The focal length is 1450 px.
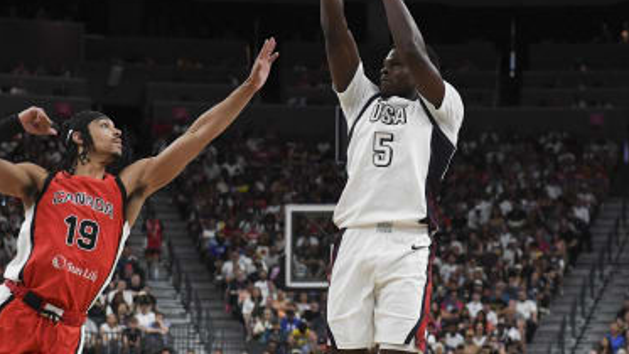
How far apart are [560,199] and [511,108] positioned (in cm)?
454

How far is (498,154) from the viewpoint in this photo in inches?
1328

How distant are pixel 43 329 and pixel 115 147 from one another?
1.06 m

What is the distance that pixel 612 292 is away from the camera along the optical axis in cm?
2869

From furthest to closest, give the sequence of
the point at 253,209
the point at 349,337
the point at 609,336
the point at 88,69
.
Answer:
the point at 88,69 > the point at 253,209 > the point at 609,336 > the point at 349,337

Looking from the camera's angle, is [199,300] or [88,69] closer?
[199,300]

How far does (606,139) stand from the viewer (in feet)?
116

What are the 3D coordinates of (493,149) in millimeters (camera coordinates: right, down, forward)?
(4198, -653, 34006)

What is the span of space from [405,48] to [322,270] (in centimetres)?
854

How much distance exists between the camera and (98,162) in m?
8.10

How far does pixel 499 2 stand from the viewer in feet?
127

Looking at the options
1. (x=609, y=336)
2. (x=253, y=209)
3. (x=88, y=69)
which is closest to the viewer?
(x=609, y=336)

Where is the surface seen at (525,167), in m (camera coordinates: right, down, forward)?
(4.84, -0.21, 33.24)

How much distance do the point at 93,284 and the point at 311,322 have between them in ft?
56.6

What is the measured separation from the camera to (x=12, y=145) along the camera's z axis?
31.8 m

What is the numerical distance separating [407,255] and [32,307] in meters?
2.00

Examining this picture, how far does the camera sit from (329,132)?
3585 cm

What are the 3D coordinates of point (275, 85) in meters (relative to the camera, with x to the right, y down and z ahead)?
(-0.99, -2.36, 37.39)

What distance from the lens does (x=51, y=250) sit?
7.77 m

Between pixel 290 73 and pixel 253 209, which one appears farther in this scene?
pixel 290 73

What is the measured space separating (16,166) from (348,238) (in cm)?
182

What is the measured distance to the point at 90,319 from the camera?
2434cm

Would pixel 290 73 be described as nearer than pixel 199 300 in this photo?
No
